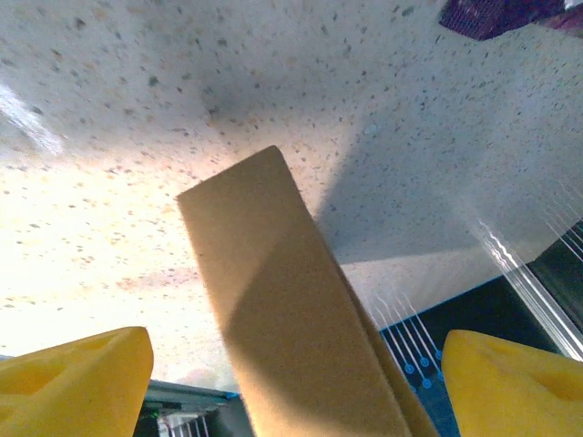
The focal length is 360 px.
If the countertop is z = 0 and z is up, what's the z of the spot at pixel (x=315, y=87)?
Roughly 0 mm.
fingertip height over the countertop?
Roughly 102 mm.
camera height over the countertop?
Roughly 122 mm.
